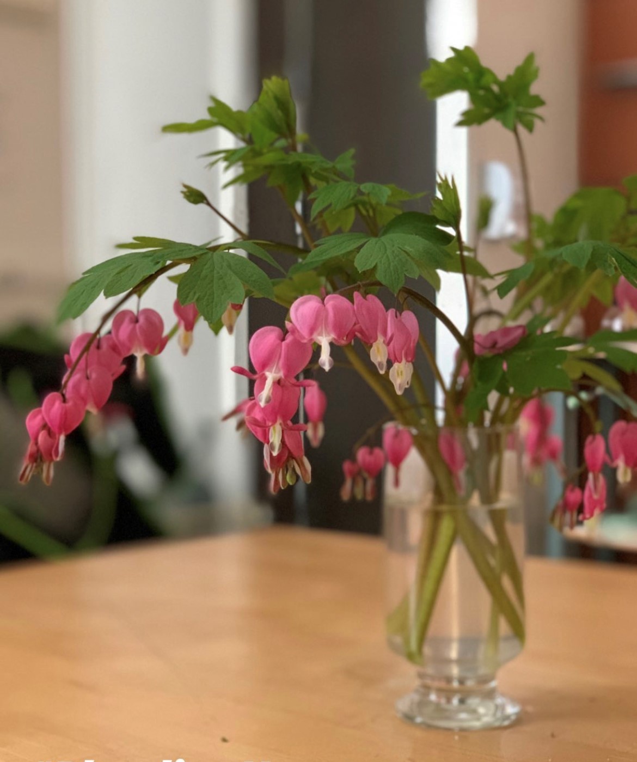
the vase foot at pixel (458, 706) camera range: 0.721 m
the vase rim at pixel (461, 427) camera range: 0.712 m
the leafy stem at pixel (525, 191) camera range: 0.761 m
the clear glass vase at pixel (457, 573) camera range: 0.716 m
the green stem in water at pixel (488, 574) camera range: 0.709 m
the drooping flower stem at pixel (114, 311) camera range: 0.631 m
